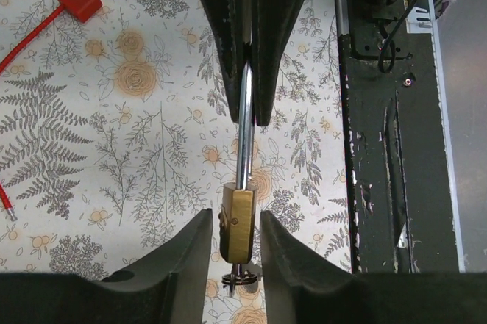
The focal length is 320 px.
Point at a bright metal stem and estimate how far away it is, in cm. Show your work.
Location: (246, 120)
Edge pixels: (243, 190), (249, 63)
Size in the image = sqrt((249 - 243)**2 + (190 - 63)**2) = 127 px
Physical size ~ 4.4 cm
Distance = focal length * physical size / size in the image = 320 * 4.4 / 127 = 11.1 cm
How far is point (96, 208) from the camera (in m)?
0.320
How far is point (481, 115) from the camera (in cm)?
38.8
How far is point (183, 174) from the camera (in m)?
0.336
